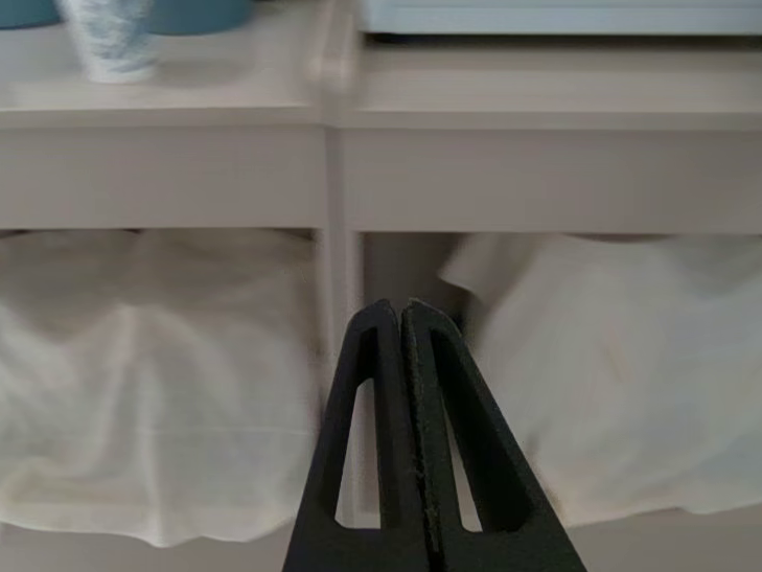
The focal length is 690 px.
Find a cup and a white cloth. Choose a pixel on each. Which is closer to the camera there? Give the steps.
Cup: pixel (111, 21), depth ≈ 51.0 cm
White cloth: pixel (50, 380), depth ≈ 80.7 cm
Depths: 51.0 < 80.7
Answer: cup
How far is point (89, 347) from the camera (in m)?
0.788
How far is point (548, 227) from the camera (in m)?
0.552
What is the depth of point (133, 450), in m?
0.812
